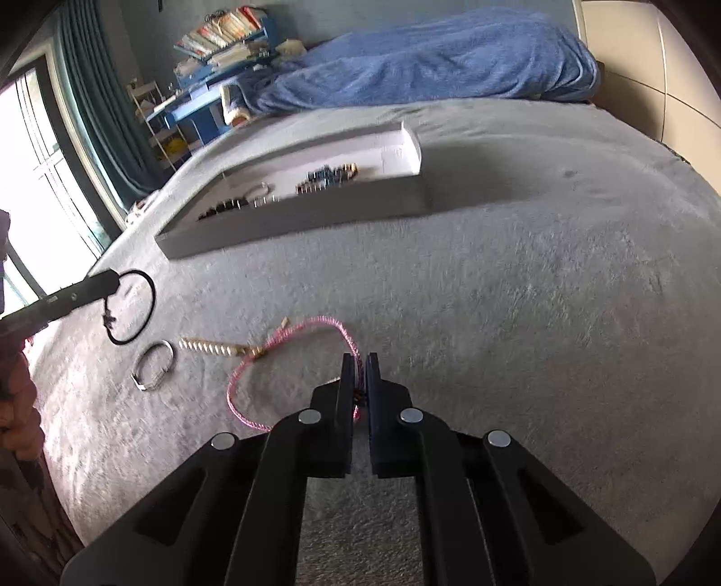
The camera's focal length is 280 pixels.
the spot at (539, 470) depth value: 50 millimeters.
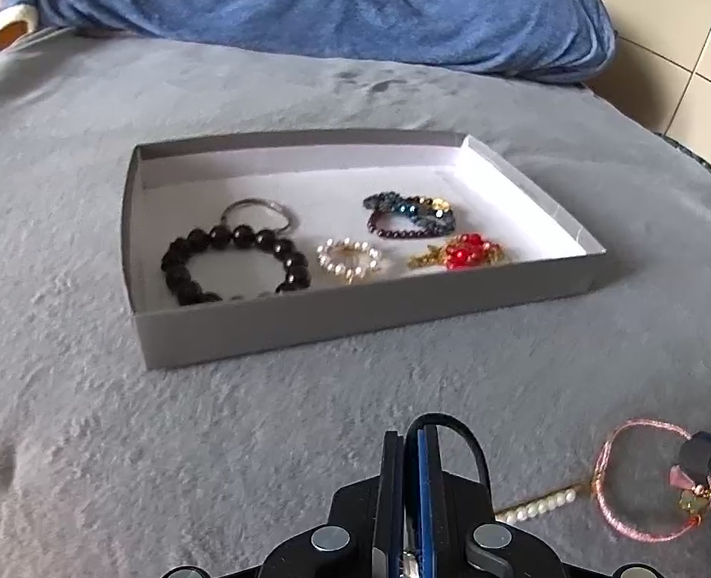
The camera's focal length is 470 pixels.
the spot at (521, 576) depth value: 60 millimeters.
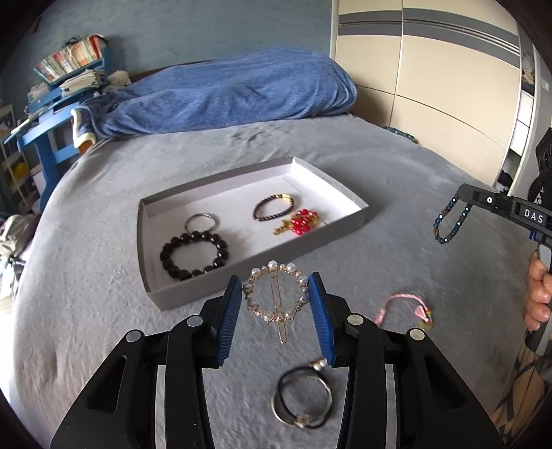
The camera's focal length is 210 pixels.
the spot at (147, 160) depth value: 496 millimeters.
